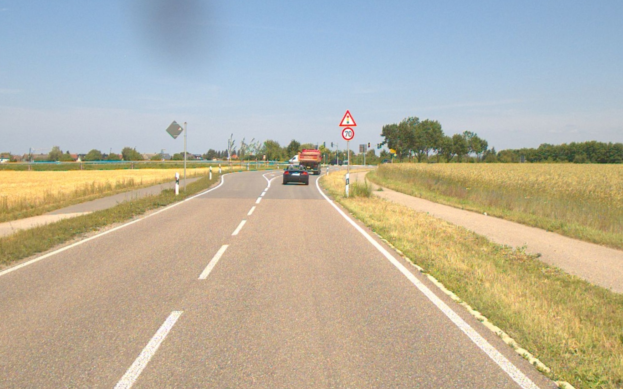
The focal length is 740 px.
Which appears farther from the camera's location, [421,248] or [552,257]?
[552,257]

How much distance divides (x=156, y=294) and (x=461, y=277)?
13.8 ft

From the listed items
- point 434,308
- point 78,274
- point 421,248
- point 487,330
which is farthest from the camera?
point 421,248

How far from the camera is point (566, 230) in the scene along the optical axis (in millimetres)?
20402

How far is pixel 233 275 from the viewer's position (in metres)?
9.94

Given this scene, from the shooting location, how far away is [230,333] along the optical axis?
6610 mm

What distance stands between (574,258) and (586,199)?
982cm

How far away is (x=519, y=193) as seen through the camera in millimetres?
29633

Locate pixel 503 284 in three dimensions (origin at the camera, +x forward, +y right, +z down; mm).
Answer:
(9646, 2498, 1111)

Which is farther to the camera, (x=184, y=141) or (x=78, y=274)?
(x=184, y=141)

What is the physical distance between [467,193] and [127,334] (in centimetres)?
3200

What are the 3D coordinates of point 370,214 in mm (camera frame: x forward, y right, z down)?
(20738, 1655, 546)

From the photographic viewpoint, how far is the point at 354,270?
1049 centimetres

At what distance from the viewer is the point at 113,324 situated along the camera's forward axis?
707cm

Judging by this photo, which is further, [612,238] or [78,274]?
[612,238]

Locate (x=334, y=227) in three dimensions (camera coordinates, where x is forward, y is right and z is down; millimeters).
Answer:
(17101, 518, 736)

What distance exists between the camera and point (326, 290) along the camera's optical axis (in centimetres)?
874

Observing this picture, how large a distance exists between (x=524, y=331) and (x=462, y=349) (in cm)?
88

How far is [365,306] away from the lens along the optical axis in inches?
313

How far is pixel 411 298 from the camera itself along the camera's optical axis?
837 centimetres

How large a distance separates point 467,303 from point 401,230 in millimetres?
8069

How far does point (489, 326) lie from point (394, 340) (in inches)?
44.0

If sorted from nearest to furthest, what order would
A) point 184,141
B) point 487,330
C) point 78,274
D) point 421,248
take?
point 487,330 < point 78,274 < point 421,248 < point 184,141
